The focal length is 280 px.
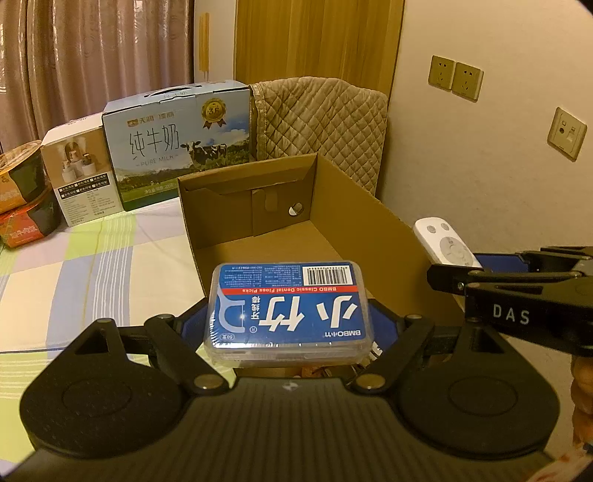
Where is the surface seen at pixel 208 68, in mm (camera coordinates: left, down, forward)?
(273, -559, 783)

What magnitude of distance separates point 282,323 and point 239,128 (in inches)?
17.79

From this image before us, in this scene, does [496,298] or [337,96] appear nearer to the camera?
[496,298]

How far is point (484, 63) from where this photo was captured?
44.2 cm

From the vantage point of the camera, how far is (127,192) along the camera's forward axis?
0.45 metres

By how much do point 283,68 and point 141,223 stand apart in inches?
18.80

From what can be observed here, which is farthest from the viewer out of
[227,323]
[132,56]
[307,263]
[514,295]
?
[132,56]

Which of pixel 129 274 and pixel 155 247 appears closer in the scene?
pixel 129 274

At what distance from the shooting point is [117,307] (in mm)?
315

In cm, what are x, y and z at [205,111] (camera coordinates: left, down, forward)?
(14.9, -21.7, 43.8)

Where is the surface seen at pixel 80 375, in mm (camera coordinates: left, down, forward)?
(55, 37, 49)

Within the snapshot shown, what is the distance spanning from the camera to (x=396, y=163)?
32.93 inches

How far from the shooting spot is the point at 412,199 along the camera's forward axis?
2.662ft

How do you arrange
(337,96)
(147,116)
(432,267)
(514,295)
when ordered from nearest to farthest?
(514,295)
(432,267)
(147,116)
(337,96)

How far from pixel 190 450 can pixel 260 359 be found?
3.24 inches

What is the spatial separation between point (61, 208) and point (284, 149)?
0.53 meters

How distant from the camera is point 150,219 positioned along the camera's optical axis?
45.9 cm

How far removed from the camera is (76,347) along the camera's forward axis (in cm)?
6.2

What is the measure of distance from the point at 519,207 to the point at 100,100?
5.466 feet

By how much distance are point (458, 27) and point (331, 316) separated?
777 millimetres

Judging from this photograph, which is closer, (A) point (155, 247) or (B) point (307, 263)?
(B) point (307, 263)

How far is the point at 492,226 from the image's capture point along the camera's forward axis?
563 mm

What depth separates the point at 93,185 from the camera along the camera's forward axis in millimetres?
409
